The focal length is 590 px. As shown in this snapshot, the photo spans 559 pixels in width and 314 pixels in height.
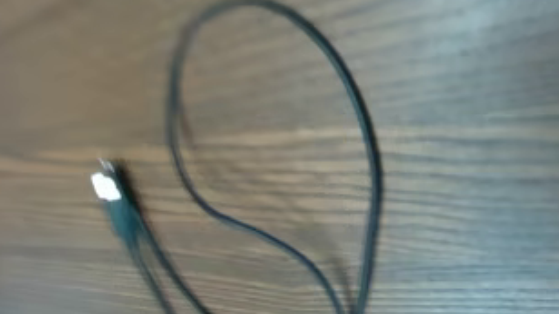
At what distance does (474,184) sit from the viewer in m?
0.265

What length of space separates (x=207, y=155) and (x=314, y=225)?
0.244 feet

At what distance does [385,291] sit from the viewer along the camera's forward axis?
309 mm

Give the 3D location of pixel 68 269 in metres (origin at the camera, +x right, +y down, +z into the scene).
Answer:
(-0.156, 0.083, 0.445)

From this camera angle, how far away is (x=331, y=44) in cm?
27.9

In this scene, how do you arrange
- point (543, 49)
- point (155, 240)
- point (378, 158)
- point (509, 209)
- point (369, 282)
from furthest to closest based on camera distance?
point (155, 240) → point (369, 282) → point (378, 158) → point (509, 209) → point (543, 49)

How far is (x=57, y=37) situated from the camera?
371 mm

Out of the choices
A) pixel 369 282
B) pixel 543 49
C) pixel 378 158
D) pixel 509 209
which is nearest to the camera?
pixel 543 49

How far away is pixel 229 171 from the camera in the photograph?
1.103ft

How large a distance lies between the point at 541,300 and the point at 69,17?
30.4 cm

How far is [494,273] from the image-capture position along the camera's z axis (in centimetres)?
27.4

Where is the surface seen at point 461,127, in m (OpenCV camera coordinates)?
(0.082, -0.013, 0.260)

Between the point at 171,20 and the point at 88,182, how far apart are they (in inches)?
5.45

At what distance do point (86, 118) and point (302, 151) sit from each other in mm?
156

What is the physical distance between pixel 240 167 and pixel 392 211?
0.090 meters

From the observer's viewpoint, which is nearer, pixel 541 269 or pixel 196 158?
pixel 541 269

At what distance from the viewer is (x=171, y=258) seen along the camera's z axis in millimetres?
383

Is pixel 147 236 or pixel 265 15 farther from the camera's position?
pixel 147 236

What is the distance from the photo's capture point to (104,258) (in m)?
0.418

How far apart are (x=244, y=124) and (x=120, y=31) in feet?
0.307

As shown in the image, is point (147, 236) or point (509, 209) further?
point (147, 236)

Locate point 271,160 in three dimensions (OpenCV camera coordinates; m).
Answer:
(-0.004, 0.002, 0.319)

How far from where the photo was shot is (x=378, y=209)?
0.967 ft
